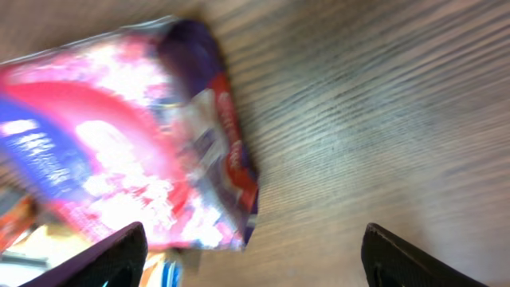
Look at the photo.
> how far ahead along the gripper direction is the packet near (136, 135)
2.8 centimetres.
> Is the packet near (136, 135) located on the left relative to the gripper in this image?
Yep.
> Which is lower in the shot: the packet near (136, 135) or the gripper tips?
The gripper tips.
